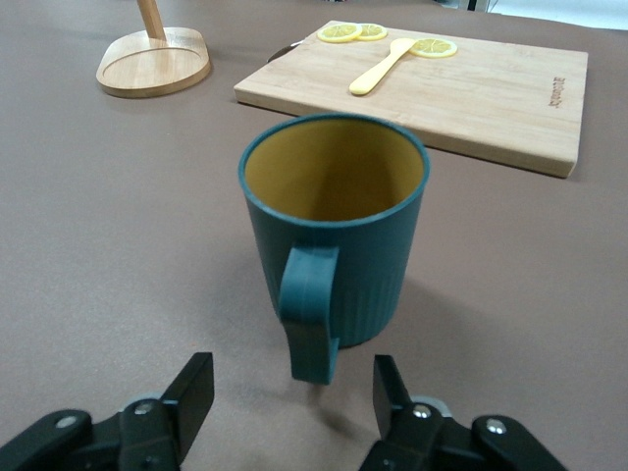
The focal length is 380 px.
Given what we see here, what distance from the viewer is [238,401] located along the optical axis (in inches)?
7.48

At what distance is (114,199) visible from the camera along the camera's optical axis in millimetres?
307

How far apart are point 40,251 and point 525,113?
1.354ft

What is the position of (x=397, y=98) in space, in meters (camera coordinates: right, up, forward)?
(0.079, 0.138, 0.372)

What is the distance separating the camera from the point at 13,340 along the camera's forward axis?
0.721 feet

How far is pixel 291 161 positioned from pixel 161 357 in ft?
0.42

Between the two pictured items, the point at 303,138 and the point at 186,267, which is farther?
the point at 186,267

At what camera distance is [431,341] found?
208 millimetres

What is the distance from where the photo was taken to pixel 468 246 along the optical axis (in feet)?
0.84

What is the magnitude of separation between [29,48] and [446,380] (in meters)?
0.72

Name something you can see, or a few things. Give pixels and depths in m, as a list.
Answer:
- board [491, 88]: 0.379 m

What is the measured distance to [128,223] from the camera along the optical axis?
0.29 meters

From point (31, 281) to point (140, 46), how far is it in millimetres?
403

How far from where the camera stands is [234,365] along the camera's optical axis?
0.668ft

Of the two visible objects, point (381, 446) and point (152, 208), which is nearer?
point (381, 446)

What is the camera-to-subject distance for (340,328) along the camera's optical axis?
0.609 feet

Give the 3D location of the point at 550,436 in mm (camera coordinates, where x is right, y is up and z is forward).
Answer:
(107, -90, 173)

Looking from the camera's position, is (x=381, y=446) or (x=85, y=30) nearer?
(x=381, y=446)
